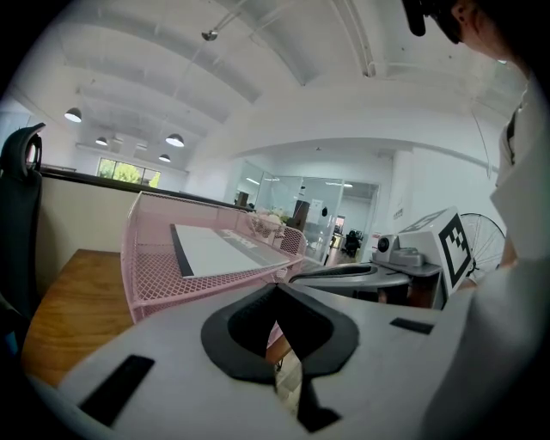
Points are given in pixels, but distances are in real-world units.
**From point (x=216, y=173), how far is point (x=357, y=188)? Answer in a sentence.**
The distance of point (x=216, y=173) from point (x=357, y=188) is about 404.1 centimetres.

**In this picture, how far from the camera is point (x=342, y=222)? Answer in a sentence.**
From the lens, point (x=342, y=222) is about 378.2 centimetres away.

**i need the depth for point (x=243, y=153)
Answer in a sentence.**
The estimated depth of point (x=243, y=153) from the camera is 262.9 centimetres.

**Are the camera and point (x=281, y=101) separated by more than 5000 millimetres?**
No

